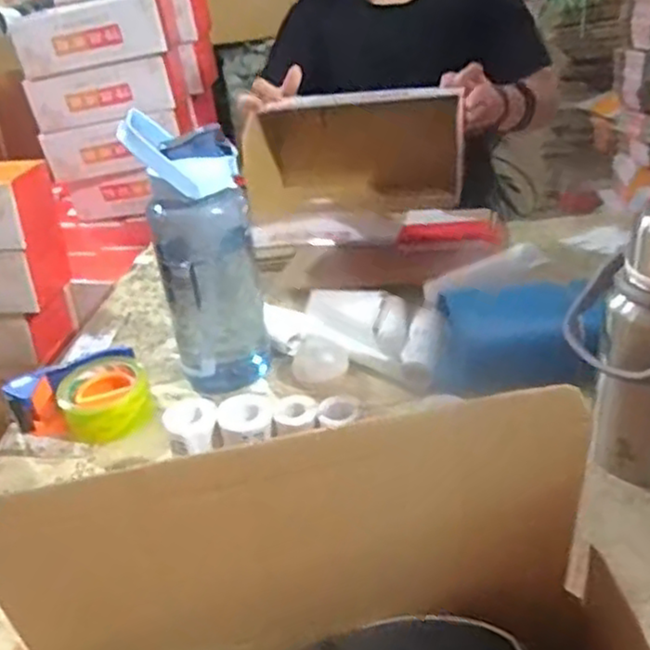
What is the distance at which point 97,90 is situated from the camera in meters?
1.430

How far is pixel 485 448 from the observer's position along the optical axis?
0.338 m

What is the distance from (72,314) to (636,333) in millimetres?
1057

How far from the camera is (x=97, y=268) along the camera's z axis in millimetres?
1419

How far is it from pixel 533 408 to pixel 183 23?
57.12 inches

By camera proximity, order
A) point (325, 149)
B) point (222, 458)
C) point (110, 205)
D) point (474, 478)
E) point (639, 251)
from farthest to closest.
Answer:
point (110, 205)
point (325, 149)
point (639, 251)
point (474, 478)
point (222, 458)

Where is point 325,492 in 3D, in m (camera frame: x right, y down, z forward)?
(0.000, 0.080, 0.340)

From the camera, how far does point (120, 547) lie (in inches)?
13.20

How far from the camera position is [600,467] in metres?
0.660

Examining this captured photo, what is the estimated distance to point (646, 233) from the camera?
55.9 cm

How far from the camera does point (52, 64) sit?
4.566 feet

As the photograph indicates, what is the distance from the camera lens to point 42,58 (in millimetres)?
1391

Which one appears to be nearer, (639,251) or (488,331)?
(639,251)

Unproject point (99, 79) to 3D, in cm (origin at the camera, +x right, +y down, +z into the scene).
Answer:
(-45.9, -50.0, 141.1)

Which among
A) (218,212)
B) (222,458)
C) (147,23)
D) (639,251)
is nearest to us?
(222,458)

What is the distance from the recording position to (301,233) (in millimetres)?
1266

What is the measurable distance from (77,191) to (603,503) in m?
1.282

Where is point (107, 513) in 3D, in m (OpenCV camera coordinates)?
(-0.098, 0.085, 0.316)

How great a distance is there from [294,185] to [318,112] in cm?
12.5

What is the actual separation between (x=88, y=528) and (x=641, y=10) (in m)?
2.598

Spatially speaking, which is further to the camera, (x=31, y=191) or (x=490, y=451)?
(x=31, y=191)

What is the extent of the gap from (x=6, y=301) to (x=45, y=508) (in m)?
0.933

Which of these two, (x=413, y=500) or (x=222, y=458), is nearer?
(x=222, y=458)
